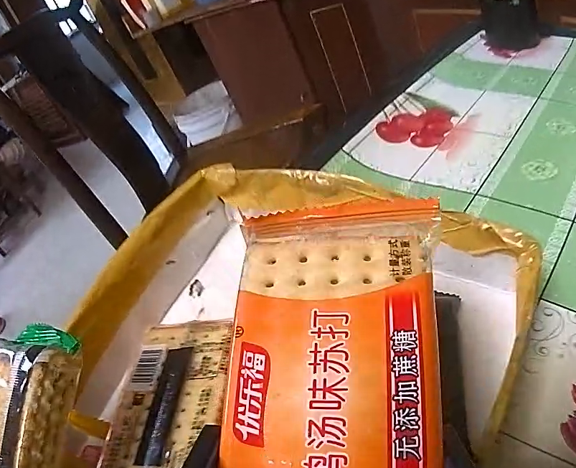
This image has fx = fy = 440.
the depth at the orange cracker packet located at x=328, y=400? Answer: 10.0 cm or so.
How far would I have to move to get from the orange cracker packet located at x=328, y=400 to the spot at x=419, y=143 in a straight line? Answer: Best guess: 24.0 cm.
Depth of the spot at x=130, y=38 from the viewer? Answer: I'd say 180.4 cm.
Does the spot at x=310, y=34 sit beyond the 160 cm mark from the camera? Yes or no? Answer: no
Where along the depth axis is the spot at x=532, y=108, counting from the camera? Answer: Approximately 29.0 cm.
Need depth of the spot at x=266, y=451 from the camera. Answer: Roughly 9.5 cm from the viewpoint.
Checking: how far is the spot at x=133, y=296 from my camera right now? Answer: Approximately 22.3 cm.
